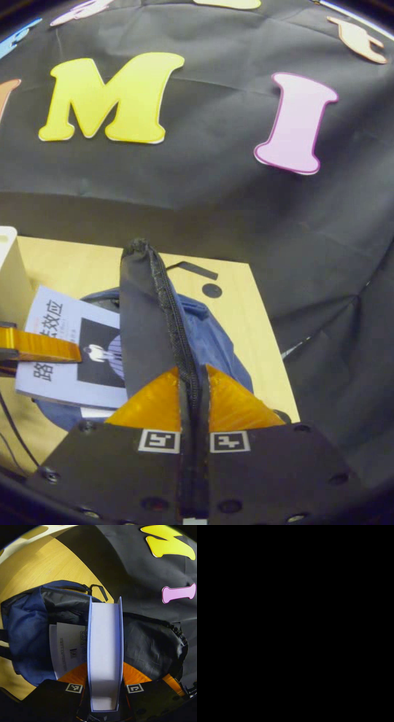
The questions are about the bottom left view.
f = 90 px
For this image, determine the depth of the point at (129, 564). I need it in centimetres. 31.1 cm
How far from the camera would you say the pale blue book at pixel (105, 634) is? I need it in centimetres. 10.4 cm
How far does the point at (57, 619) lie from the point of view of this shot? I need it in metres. 0.201 m
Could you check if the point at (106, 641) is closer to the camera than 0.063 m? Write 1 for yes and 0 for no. 0
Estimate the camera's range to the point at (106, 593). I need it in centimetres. 54.2 cm
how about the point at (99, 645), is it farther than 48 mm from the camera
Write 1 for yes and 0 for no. 1
